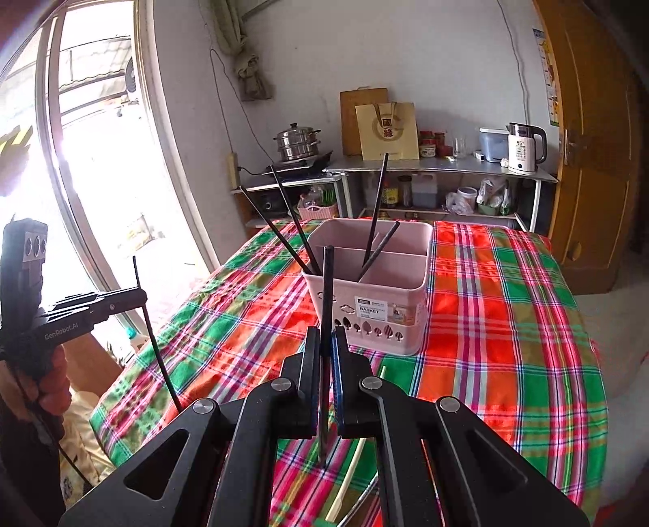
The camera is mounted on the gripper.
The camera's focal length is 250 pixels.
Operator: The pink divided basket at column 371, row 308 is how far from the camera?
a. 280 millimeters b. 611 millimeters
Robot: a. 280 millimeters
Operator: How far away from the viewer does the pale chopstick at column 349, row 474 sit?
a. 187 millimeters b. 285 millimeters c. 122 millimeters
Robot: a. 187 millimeters
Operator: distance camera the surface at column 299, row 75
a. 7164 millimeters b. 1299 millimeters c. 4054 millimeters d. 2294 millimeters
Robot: b. 1299 millimeters
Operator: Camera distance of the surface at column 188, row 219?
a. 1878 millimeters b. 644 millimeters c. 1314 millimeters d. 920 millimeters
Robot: c. 1314 millimeters
